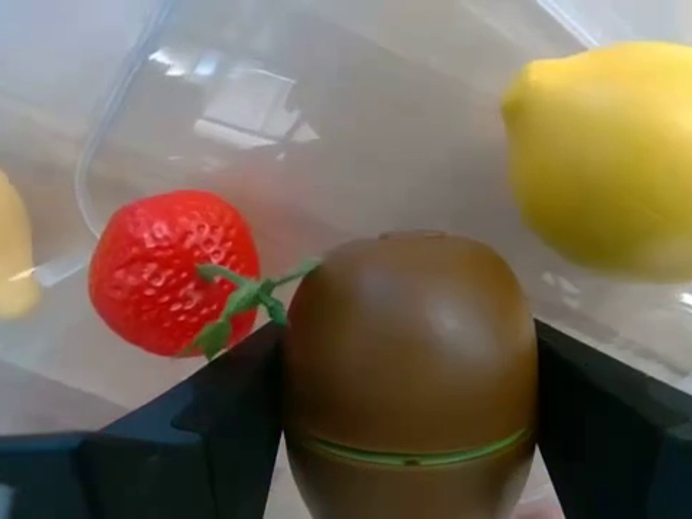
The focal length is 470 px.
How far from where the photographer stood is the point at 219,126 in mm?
123

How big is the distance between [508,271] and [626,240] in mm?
21

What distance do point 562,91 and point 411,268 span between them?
41 millimetres

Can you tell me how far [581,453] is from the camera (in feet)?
0.258

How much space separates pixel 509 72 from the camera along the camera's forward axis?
0.373 feet

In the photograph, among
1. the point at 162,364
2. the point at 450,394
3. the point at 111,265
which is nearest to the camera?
the point at 450,394

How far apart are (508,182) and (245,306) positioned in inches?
2.95

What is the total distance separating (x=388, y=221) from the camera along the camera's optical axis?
0.129 meters

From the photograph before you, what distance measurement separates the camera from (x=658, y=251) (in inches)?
3.25

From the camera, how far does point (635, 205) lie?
0.258 feet

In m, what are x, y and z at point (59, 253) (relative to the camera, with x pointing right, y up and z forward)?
(-0.084, 0.002, 0.140)

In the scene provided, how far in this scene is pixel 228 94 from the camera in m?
0.120

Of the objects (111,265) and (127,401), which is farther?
(127,401)

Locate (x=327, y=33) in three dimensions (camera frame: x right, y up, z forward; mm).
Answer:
(-4, 55, 114)

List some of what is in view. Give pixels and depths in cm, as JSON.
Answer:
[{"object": "smooth yellow lemon", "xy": [643, 156], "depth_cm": 7.6}, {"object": "smooth brown egg-shaped kiwi", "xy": [408, 366], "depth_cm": 7.5}, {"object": "dimpled red strawberry", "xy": [172, 270], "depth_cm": 9.8}]

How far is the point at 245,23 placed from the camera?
114 millimetres

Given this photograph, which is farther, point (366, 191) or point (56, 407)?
point (56, 407)

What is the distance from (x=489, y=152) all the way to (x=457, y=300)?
0.058m
